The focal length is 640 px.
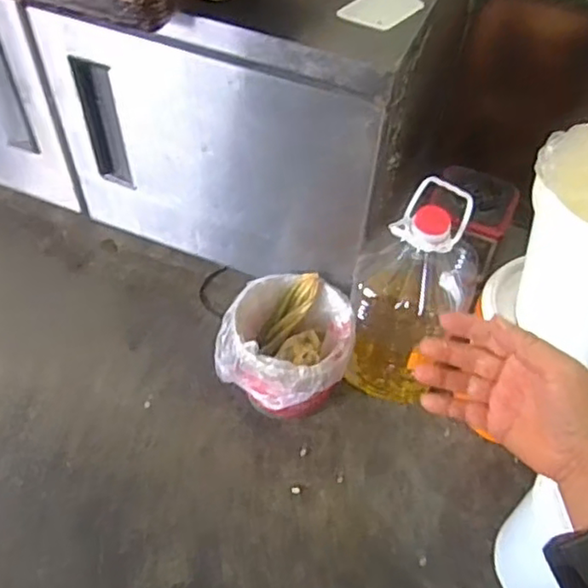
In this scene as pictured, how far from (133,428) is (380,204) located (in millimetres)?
780

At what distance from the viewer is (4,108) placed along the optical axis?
157.0cm

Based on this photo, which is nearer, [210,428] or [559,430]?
[559,430]

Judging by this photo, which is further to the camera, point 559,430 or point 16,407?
point 16,407

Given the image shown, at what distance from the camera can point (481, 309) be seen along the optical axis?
1357 millimetres

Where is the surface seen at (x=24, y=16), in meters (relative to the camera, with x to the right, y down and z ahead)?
(-0.539, -0.545, 1.317)

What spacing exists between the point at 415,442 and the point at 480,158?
0.881 meters

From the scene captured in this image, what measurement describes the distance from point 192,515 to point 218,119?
85.9cm

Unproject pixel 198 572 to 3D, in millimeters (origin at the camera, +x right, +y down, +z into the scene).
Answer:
(-206, 599, 1325)

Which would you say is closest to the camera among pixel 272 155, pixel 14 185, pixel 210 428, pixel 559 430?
pixel 559 430

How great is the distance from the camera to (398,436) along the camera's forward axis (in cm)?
154.2

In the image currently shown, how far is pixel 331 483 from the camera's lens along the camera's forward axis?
145.6 centimetres

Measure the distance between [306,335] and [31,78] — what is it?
2.784ft

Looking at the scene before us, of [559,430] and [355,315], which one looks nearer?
[559,430]

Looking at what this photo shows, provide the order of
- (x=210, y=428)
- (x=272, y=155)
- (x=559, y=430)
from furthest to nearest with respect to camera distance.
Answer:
(x=210, y=428), (x=272, y=155), (x=559, y=430)

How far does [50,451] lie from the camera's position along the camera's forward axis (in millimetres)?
1466

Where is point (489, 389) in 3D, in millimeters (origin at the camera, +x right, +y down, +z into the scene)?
(147, 74, 480)

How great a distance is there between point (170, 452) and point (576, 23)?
142.0 cm

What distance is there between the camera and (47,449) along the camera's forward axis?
1.469 meters

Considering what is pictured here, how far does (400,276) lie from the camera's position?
4.761ft

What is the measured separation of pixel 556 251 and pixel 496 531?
2.161ft

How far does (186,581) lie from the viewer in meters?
1.307

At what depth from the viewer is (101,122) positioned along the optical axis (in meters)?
1.464
